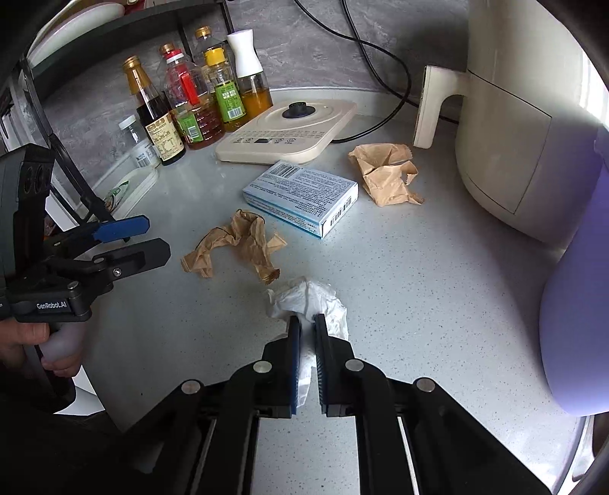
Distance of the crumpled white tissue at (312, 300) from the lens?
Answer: The distance between the camera and the crumpled white tissue at (312, 300) comes out to 114 millimetres.
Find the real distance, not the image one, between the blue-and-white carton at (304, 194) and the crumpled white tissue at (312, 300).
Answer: The direct distance between the blue-and-white carton at (304, 194) and the crumpled white tissue at (312, 300) works out to 128 millimetres.
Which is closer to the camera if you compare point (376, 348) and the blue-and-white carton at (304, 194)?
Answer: For point (376, 348) versus the blue-and-white carton at (304, 194), closer to the camera is point (376, 348).
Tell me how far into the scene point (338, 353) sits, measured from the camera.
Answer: Measured from the camera, point (338, 353) is 83 millimetres away.
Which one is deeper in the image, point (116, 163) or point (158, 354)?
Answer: From the camera's viewpoint, the farther of point (158, 354) and point (116, 163) is point (116, 163).
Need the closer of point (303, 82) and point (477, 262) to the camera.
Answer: Comparing point (303, 82) with point (477, 262), the nearer to the camera is point (477, 262).
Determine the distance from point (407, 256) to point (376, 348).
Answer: The 3D distance between point (407, 256) and point (376, 348) comes to 83 millimetres.
